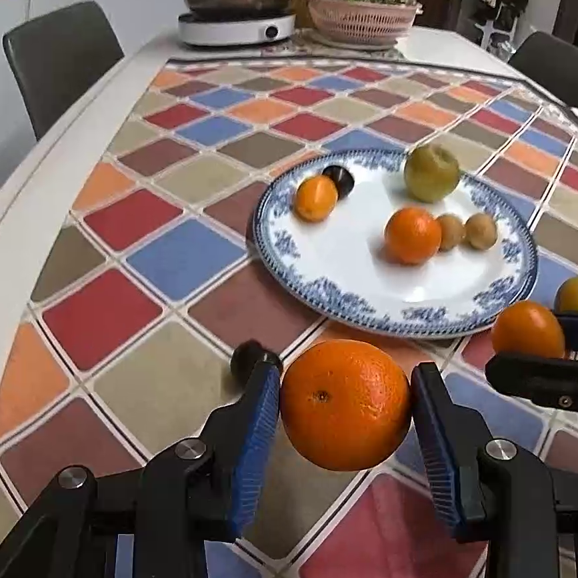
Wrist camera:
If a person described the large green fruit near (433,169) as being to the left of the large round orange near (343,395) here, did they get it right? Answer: no
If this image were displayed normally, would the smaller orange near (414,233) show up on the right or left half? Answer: right
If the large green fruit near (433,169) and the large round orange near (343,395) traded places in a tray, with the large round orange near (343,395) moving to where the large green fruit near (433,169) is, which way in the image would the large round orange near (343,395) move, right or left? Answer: right
